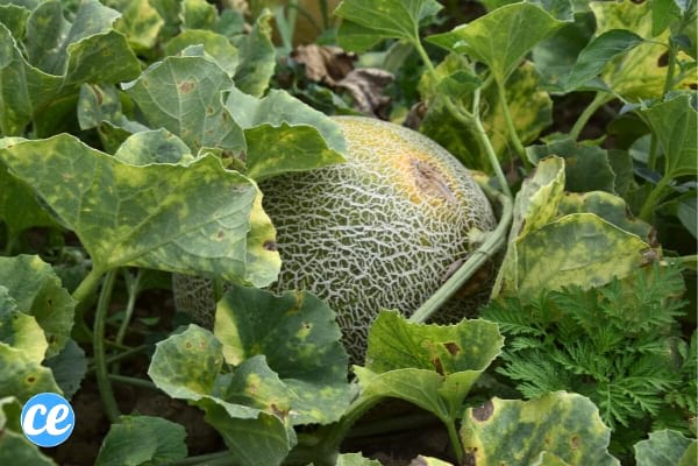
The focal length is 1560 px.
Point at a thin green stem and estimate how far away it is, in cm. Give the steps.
Location: (100, 348)
Edge pixels: (107, 273), (111, 421)
Size in pixels = √((111 − 107)² + (421 − 273)²) = 148 px
Actual size ≈ 8.0 cm
Distance = focal length × actual size / size in pixels = 1560 × 8.0 / 148 = 84.3 cm
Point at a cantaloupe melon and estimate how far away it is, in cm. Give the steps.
Location: (368, 226)
Edge pixels: (179, 308), (472, 179)
Size in pixels = √((472 − 179)² + (308 − 179)²) = 320 px
Actual size ≈ 17.9 cm
Distance = focal length × actual size / size in pixels = 1560 × 17.9 / 320 = 87.3 cm
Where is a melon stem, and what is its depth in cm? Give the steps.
Location: (470, 262)
Edge pixels: (420, 323), (512, 202)
Size in pixels = √((512 − 420)² + (323 − 202)²) = 152 px
Actual size ≈ 8.5 cm
Distance = focal length × actual size / size in pixels = 1560 × 8.5 / 152 = 87.2 cm
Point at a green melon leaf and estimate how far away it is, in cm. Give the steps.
Location: (427, 361)
Edge pixels: (354, 368), (498, 353)
Size in pixels = √((498 − 354)² + (368 − 353)²) = 145 px
Actual size ≈ 7.2 cm
Distance = focal length × actual size / size in pixels = 1560 × 7.2 / 145 = 77.5 cm
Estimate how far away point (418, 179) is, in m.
0.89
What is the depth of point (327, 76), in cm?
112.2
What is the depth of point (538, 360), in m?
0.80
